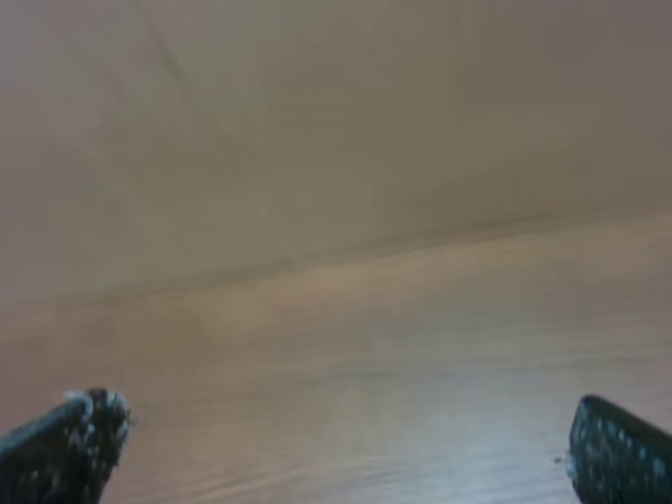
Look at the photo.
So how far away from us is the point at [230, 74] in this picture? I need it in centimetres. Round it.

Approximately 41cm.

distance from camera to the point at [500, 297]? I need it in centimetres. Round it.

Approximately 48cm.

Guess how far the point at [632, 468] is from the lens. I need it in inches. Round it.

Approximately 3in.

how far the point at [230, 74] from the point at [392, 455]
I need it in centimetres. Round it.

Approximately 38cm.

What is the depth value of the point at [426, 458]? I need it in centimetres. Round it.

Approximately 41cm.

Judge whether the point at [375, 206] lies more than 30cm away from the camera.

Yes.

